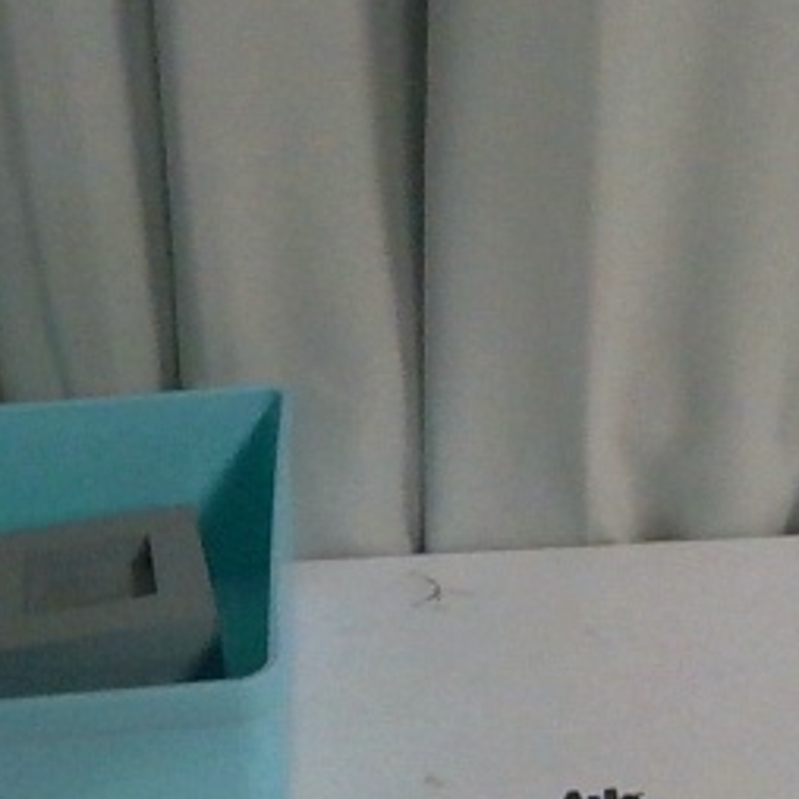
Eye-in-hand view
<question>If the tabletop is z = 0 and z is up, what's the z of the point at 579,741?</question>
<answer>Its height is 0.000 m.</answer>
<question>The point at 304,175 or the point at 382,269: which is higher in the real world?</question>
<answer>The point at 304,175 is higher.</answer>
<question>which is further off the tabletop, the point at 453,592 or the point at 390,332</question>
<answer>The point at 390,332 is higher.</answer>
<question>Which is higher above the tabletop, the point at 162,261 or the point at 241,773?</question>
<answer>It's the point at 162,261.</answer>
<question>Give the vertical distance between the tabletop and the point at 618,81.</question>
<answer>It's 0.233 m up.</answer>
